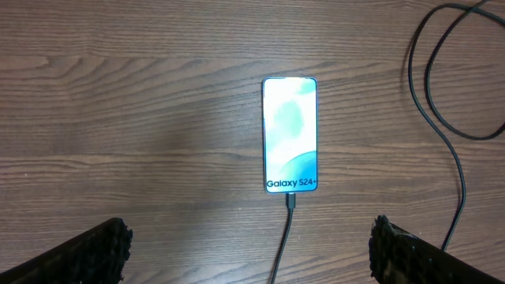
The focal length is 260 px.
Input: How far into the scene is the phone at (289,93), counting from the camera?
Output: From where the picture was taken, the phone at (289,93) is about 346 mm away.
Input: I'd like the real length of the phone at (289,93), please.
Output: Based on the photo, the length of the phone at (289,93) is estimated at 156 mm.
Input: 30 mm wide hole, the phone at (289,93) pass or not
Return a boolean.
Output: false
